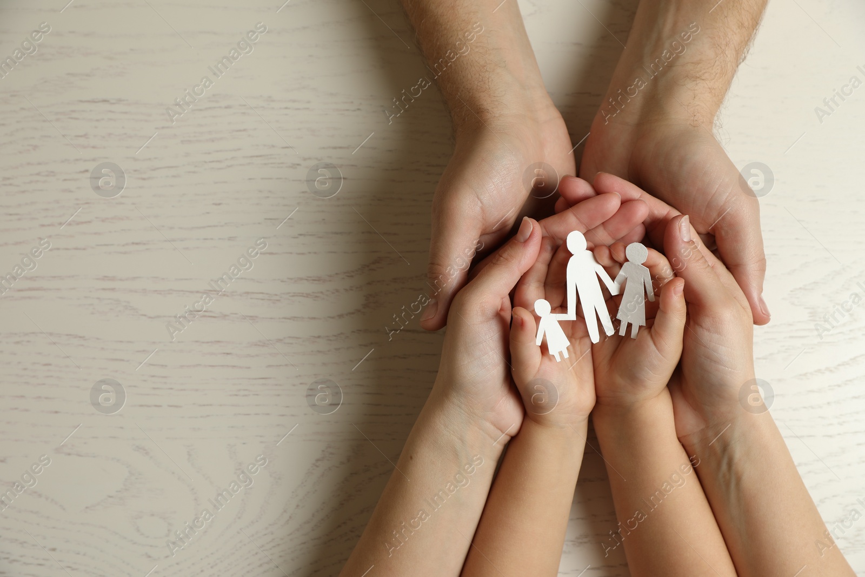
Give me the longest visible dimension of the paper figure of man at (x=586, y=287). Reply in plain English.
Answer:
around 7 cm
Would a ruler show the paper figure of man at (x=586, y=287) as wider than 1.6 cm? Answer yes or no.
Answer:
Yes
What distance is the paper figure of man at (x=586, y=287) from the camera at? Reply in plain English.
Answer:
About 40 cm from the camera.
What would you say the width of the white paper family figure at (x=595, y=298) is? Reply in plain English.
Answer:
Somewhere near 7 cm.
